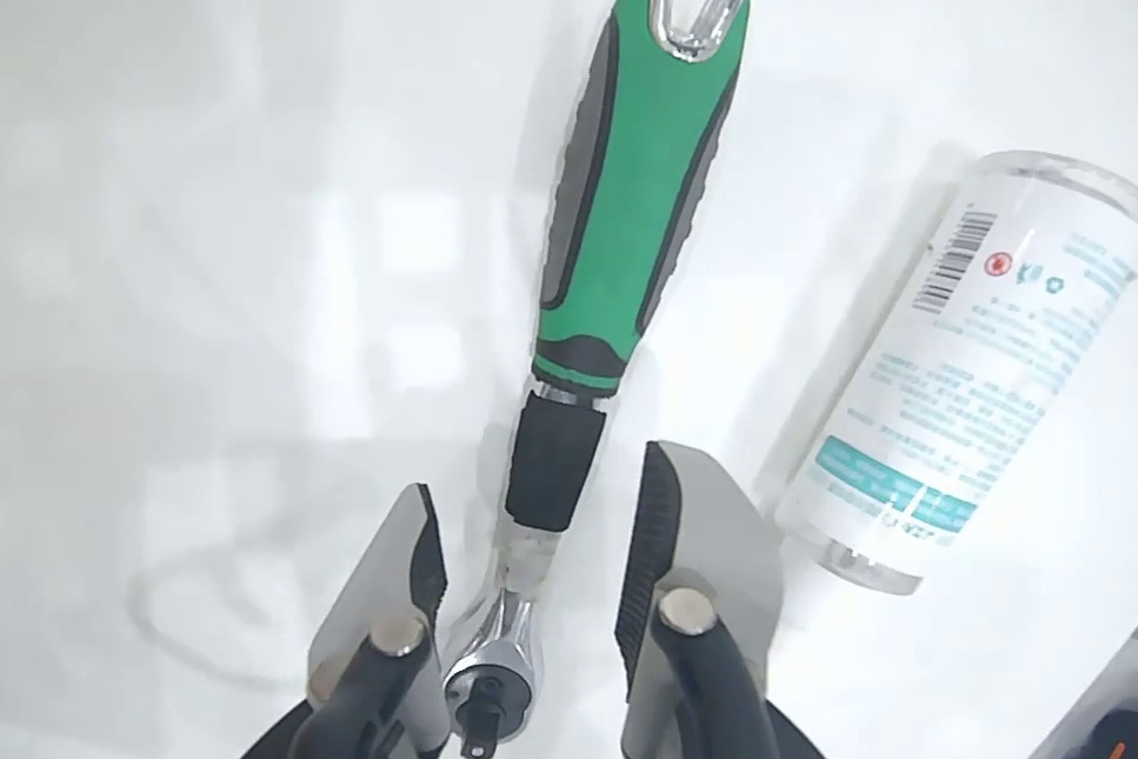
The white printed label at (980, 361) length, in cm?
9.9
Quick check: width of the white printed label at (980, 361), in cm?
3.9
